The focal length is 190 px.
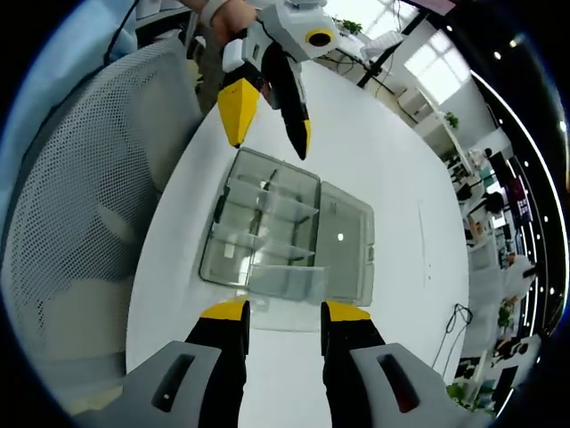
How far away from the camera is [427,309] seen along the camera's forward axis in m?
0.338

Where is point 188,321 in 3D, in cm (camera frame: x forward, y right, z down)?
(17.1, -11.1, 11.8)

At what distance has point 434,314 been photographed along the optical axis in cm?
35.0

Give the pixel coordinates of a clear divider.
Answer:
[287, 281]

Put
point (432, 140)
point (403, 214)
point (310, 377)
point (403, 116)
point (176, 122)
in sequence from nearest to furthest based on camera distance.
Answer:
1. point (310, 377)
2. point (176, 122)
3. point (403, 214)
4. point (432, 140)
5. point (403, 116)

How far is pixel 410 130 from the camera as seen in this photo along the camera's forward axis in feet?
2.264

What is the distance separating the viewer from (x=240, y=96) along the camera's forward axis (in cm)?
9.7

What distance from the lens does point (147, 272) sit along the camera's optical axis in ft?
0.555

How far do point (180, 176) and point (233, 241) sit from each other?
11.7 centimetres

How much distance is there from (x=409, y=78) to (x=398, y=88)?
0.454m

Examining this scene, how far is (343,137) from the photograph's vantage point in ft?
1.291

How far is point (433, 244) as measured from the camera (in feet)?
1.416

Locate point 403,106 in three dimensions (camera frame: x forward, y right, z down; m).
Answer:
(3.206, 2.739, -2.602)

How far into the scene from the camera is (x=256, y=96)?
10.6 centimetres

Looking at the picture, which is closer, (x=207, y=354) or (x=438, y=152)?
(x=207, y=354)

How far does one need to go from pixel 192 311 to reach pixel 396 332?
0.365m

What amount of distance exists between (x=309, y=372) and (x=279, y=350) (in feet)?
0.208

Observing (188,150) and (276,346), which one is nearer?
(276,346)
